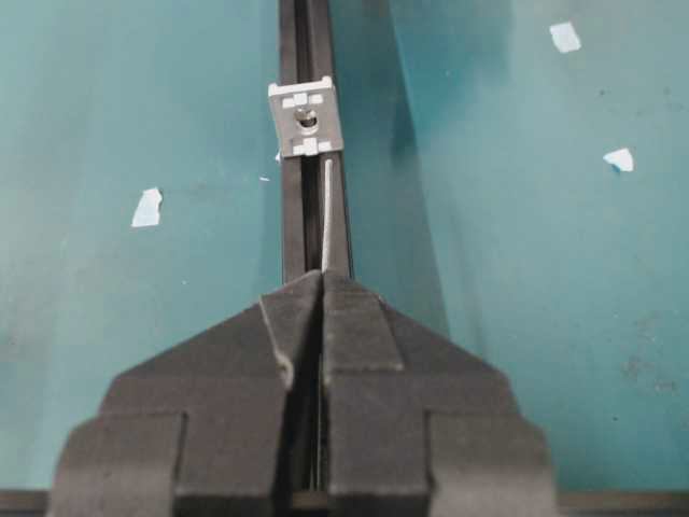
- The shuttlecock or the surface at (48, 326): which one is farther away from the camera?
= Not in view.
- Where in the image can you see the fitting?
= (305, 117)
